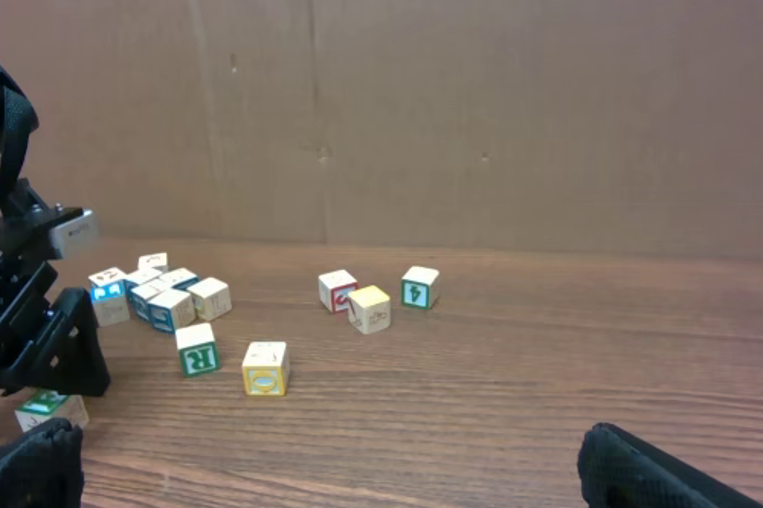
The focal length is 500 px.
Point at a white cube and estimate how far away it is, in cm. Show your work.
Pixel: (336, 282)
Endpoints: (338, 270), (338, 310)
Size in pixels = 310 - 270 = 40 px
Physical size ~ 4.0 cm
Distance from the camera = focal length * physical size / size in pixels = 500 * 4.0 / 40 = 50.0 cm
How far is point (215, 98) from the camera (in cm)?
60.1
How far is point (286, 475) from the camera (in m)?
0.314
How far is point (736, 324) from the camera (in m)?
0.441
